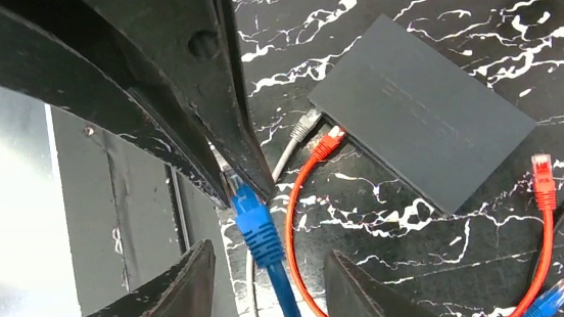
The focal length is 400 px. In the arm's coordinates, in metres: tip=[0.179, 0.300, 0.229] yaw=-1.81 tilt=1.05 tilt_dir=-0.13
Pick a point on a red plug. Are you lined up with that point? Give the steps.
Red plug: pixel (544, 179)
Going straight down, the gripper lands at: (264, 255)
Error right in the image: about 0.183 m
Error up in the image: about 0.062 m
Image right, in the arm's axes = (cos(yaw), sin(yaw)) = (cos(-1.81), sin(-1.81)) = (-0.237, -0.972)
Image up, in the arm's axes = (-sin(yaw), cos(yaw)) = (0.972, -0.237)
Move = error right * image right + error up * image up = 0.183 * (-0.237, -0.972) + 0.062 * (0.972, -0.237) = (0.017, -0.193) m
New position = tip + move = (0.179, 0.300) + (0.017, -0.193) = (0.196, 0.107) m
Distance to move = sqrt(0.017^2 + (-0.193)^2) = 0.194 m
Lined up (within 0.02 m)? 0.194 >= 0.02, so no
